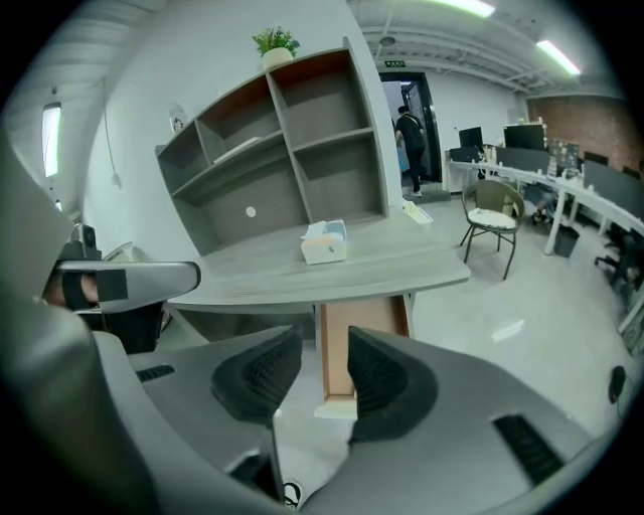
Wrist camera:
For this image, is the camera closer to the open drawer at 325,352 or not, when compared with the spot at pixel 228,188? yes
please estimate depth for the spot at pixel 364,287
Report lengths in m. The spot at pixel 364,287 sits about 0.235 m away.
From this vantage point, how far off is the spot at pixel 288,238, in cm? Depth: 52.3 cm.
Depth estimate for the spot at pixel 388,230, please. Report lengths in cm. Roughly 37.8 cm.
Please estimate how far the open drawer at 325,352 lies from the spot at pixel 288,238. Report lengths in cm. About 37.6 cm.
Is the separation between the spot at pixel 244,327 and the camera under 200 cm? yes
